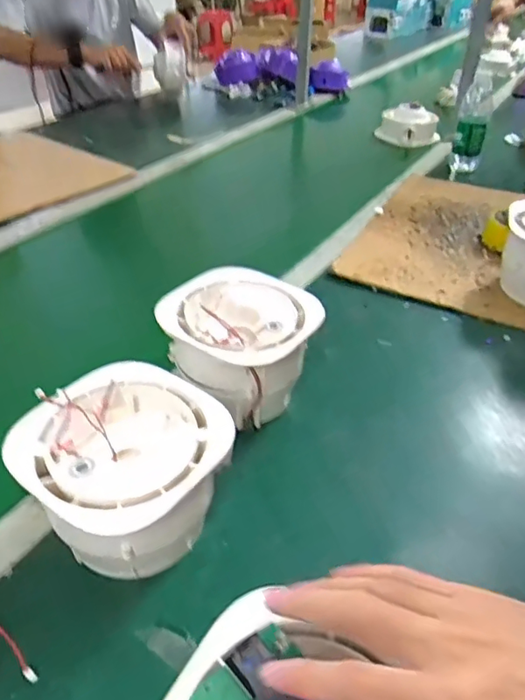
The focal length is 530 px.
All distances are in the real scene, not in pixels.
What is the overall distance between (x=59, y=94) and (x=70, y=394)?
1.664 m

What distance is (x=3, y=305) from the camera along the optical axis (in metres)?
1.087

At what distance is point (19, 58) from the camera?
1378 millimetres

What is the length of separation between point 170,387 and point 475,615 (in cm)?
27.3

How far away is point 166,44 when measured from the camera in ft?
4.796

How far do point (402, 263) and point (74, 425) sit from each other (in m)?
0.551

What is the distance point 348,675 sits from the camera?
0.221 m

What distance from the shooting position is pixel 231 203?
1899mm

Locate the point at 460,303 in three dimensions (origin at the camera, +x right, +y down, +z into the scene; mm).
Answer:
(271, -64, 726)

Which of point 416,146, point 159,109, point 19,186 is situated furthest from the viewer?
point 159,109

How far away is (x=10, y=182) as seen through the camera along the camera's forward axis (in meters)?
1.013

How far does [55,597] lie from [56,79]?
70.94 inches

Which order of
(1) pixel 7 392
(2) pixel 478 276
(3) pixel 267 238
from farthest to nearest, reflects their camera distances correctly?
1. (3) pixel 267 238
2. (1) pixel 7 392
3. (2) pixel 478 276

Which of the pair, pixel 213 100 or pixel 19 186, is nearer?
pixel 19 186

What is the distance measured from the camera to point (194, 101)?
179.6cm

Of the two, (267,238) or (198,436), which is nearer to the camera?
(198,436)

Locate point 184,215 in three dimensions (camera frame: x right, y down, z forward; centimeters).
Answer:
(-29.1, -49.9, 197.4)

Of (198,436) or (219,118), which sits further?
(219,118)

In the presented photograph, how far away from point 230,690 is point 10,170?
1.035 m

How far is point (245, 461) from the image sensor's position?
0.501 metres

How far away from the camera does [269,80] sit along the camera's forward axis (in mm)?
1679

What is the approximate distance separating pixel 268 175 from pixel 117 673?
1651 millimetres

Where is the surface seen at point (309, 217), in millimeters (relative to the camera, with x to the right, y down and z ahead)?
(164, -465, 1865)
